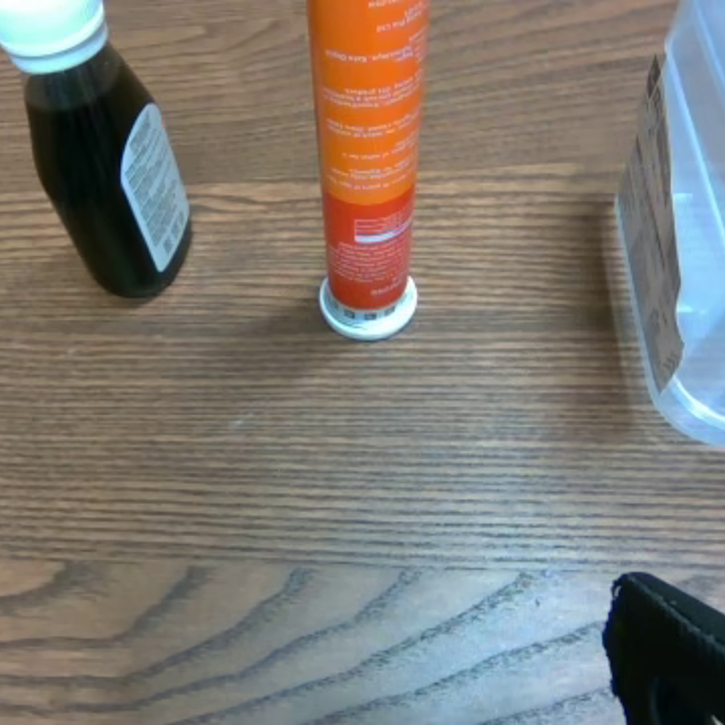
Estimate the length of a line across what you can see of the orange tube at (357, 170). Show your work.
True size: about 2.5 cm
Edges: (321, 170), (415, 170)
Size in the image = 415 - 321 = 94 px
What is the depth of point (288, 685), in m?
0.174
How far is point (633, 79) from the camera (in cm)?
28.9
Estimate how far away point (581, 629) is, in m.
0.173
